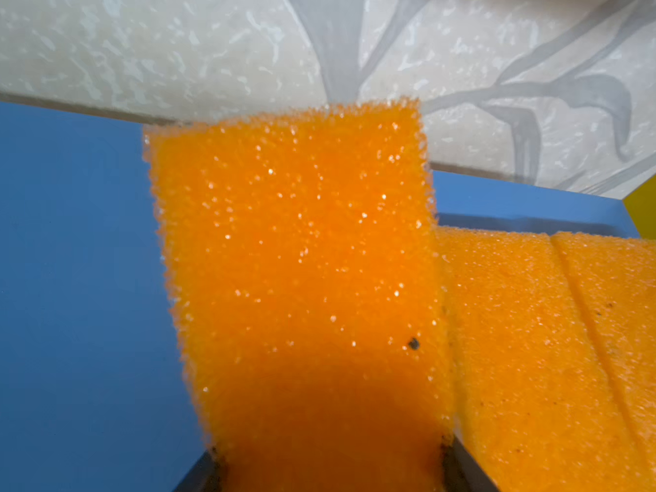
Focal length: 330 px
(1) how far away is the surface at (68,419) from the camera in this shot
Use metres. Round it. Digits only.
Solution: 0.12
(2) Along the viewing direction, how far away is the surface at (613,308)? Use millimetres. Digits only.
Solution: 153
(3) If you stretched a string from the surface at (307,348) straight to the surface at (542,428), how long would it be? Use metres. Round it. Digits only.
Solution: 0.11
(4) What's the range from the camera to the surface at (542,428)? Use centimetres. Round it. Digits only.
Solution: 12
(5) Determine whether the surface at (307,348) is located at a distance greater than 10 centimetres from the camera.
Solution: No
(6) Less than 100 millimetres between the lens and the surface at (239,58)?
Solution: No
